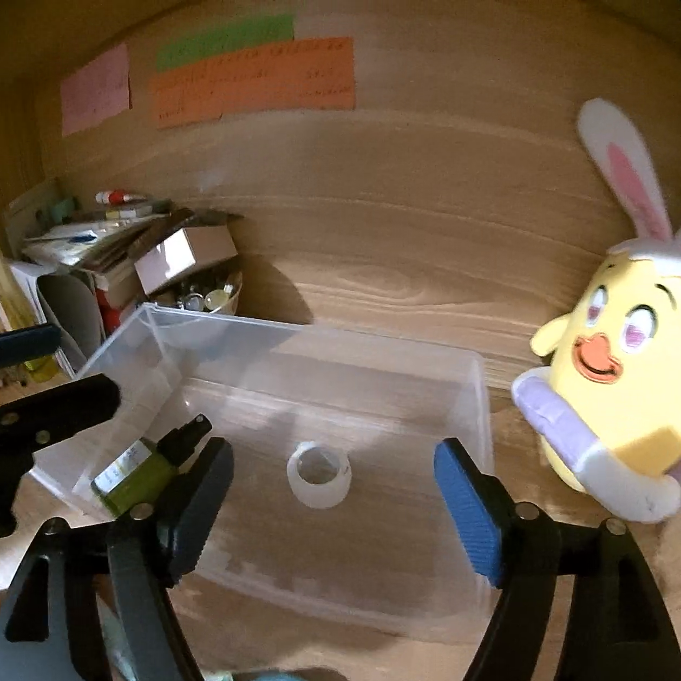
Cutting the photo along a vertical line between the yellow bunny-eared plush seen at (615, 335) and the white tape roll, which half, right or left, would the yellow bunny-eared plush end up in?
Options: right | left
right
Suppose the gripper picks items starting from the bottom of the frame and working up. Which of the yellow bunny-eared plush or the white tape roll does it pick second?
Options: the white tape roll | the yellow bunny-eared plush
the yellow bunny-eared plush
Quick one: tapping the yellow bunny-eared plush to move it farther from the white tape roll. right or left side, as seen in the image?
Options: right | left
left
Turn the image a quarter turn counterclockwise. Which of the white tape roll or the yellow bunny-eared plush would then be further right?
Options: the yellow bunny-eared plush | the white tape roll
the white tape roll
